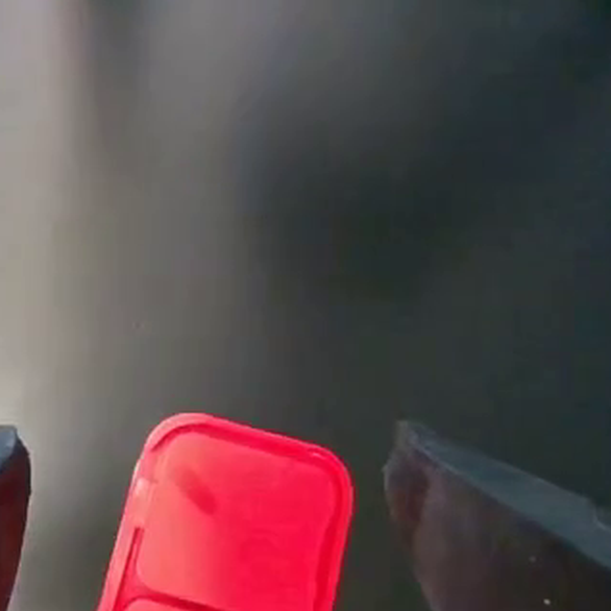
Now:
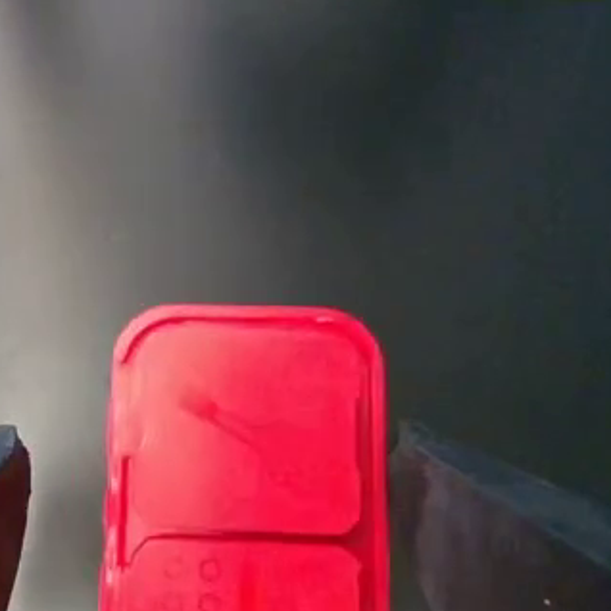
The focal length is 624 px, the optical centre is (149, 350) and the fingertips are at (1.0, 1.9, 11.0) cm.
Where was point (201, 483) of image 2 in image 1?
[192, 562]
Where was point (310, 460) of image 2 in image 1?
[281, 565]
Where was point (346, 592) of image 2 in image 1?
out of view
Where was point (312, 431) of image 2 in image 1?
[287, 543]
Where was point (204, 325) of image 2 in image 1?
[223, 439]
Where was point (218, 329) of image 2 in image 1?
[232, 444]
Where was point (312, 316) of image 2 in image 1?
[307, 449]
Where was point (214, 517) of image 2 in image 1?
[196, 592]
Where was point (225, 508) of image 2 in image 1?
[206, 587]
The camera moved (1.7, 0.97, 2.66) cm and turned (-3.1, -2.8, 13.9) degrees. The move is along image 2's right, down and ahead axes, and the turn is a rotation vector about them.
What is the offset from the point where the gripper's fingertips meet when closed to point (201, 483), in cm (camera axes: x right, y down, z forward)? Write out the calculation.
In image 1: (192, 562)
Lens distortion: small
With the camera's turn undone = (192, 562) rotated by (3.1, 2.8, -13.9) degrees = (267, 507)
Shift in x = 267 − 201 = 66 px
Pixels from centre = 267 − 149 = 118 px
Depth = (focal length × move right − pixels from centre × move ahead) ÷ shift = (624 × 1.7 − 118 × 2.66) ÷ 66 = (1060.8 − 313.88) ÷ 66 = 746.92 ÷ 66 = 11.3 cm
Right of the camera = (x − centre x) × depth ÷ focal length = (201 − 149) × 11.3 ÷ 624 = 0.9 cm
Down from the camera = (y − centre y) × depth ÷ focal length = (483 − 350) × 11.3 ÷ 624 = 2.4 cm
Offset = (right, down, depth) − fingertips = (0.9, 2.4, 11.3) − (1.0, 1.9, 11.0) = (-0.1, 0.5, 0.3) cm
If I closed now, would that point be between the fingertips? yes
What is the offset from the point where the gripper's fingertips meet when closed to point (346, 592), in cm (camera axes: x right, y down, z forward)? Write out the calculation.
In image 1: out of view, so can't triangulate
Estimated depth ≈ 10.0 cm
Right of the camera = (x − centre x) × depth ÷ focal length = (346 − 149) × 10.0 ÷ 624 = 3.2 cm
Down from the camera = (y − centre y) × depth ÷ focal length = (592 − 350) × 10.0 ÷ 624 = 3.9 cm
Offset = (right, down, depth) − fingertips = (3.2, 3.9, 10.0) − (1.0, 1.9, 11.0) = (2.2, 2.0, -1.0) cm
If I closed now, would that point be between the fingertips? maybe
